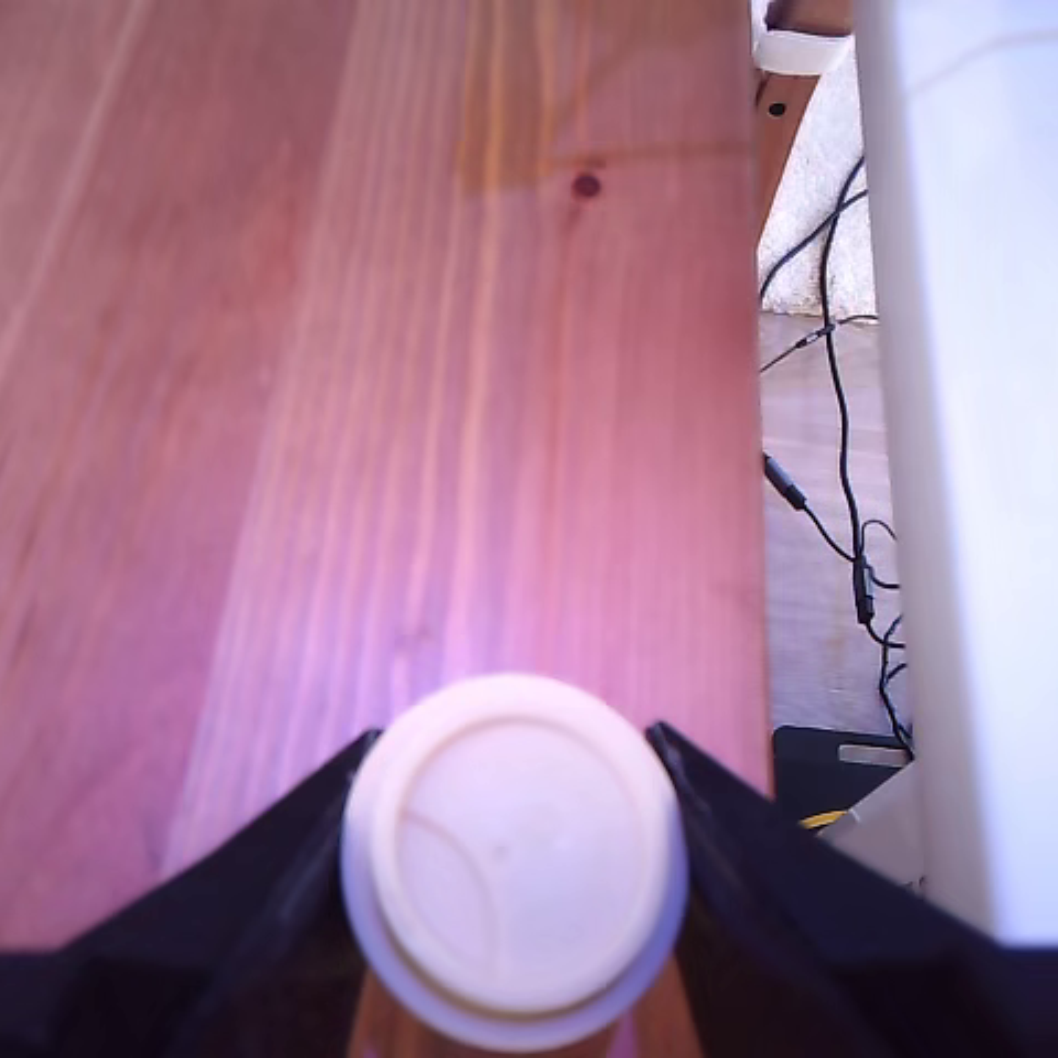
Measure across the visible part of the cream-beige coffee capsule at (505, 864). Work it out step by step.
Real size ≈ 3.5 cm
Edges: (342, 864), (686, 864)
Size in the image = 686 - 342 = 344 px
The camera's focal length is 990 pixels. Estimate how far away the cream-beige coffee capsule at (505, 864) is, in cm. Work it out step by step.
Distance from the camera = focal length · real size / size in the image = 990 · 3.5 / 344 = 10.1 cm
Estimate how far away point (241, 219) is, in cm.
18.9
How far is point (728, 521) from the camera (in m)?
0.169
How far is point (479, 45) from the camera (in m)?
0.213
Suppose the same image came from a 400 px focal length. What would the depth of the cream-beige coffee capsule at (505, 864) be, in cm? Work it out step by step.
Distance from the camera = focal length · real size / size in the image = 400 · 3.5 / 344 = 4.1 cm
